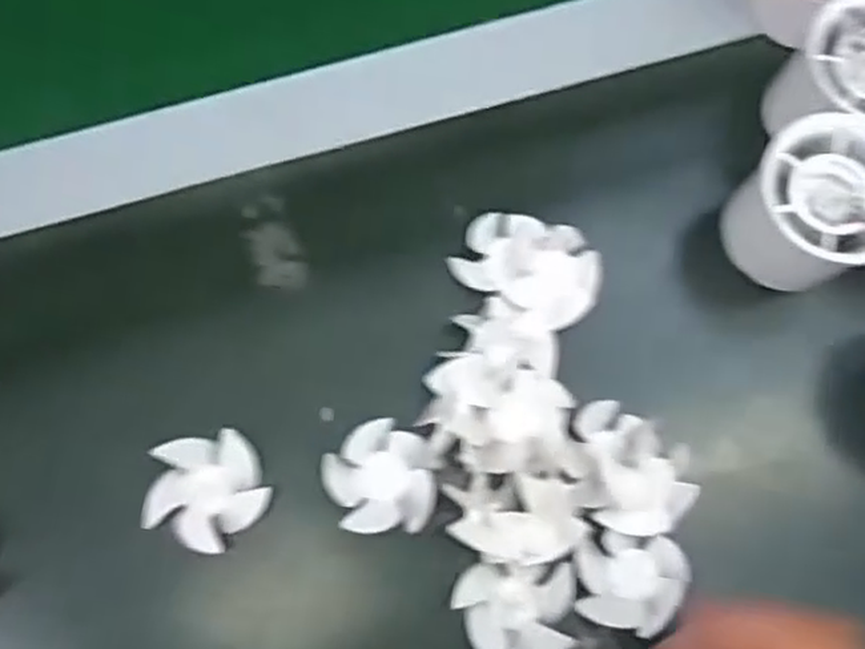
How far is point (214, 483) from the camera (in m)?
0.322
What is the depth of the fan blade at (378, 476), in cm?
33.5
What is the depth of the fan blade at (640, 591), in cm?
32.6
